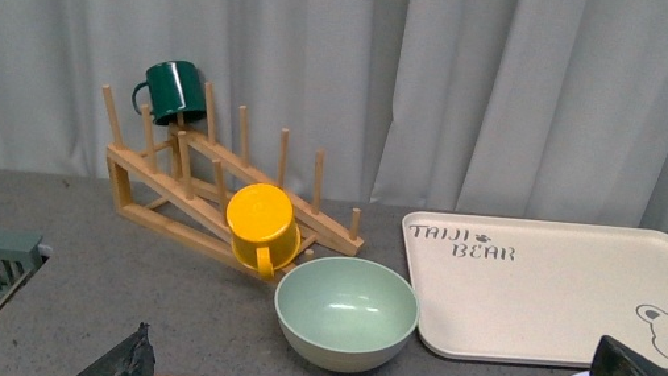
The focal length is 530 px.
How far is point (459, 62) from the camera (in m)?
0.664
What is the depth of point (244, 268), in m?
0.611
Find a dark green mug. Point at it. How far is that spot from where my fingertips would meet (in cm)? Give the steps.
Where the fingertips would meet: pixel (373, 350), depth ≈ 10.2 cm
Dark green mug: pixel (173, 89), depth ≈ 68.9 cm
Forward = object depth - fingertip depth = 68.9 - 10.2 = 58.7 cm
Right of the fingertips ≈ -20.3 cm
Down from the fingertips ≈ -23.6 cm
Straight-line distance = √(forward² + right² + down²) = √(58.7² + (-20.3)² + (-23.6)²) = 66.4 cm
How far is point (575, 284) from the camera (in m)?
0.639
